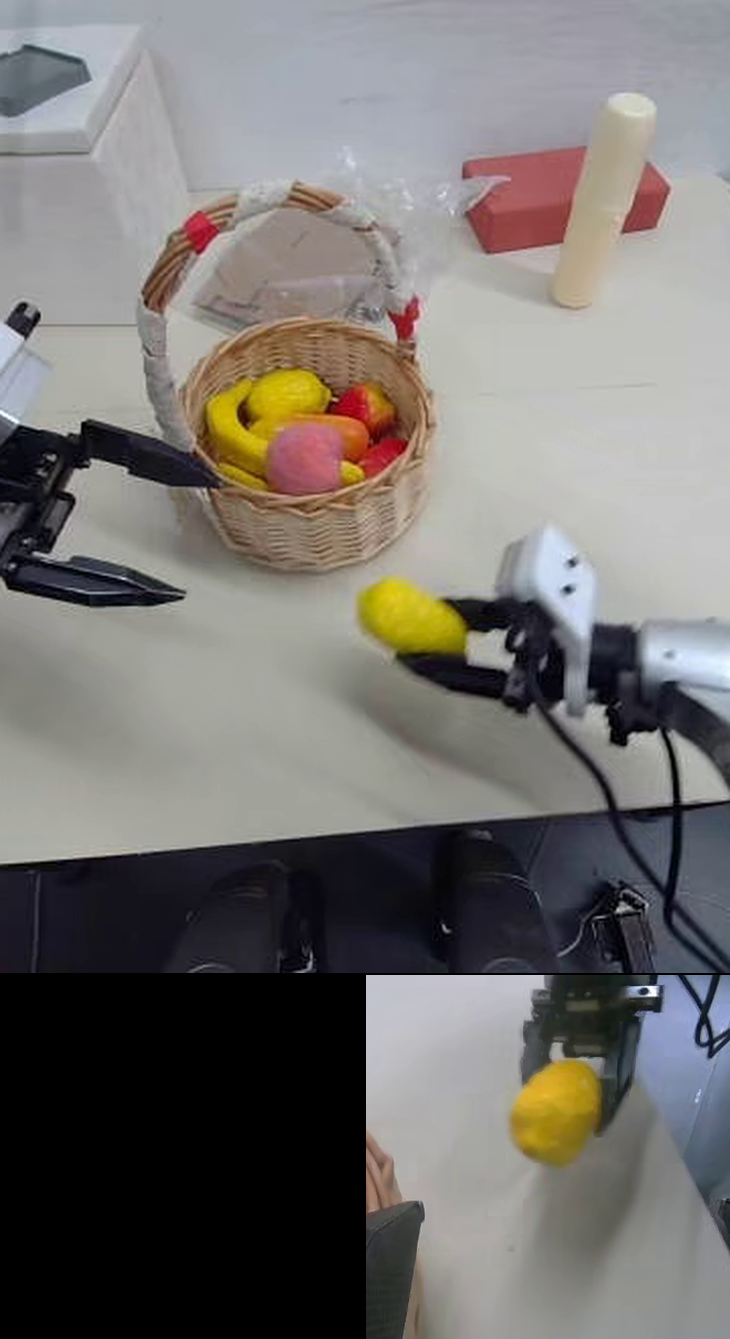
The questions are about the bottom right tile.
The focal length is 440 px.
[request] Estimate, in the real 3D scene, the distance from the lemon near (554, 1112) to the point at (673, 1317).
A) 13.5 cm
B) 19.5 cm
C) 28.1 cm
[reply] A
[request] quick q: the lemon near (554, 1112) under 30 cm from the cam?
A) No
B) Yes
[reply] B
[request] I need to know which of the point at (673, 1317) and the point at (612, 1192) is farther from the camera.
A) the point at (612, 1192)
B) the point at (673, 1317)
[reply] A
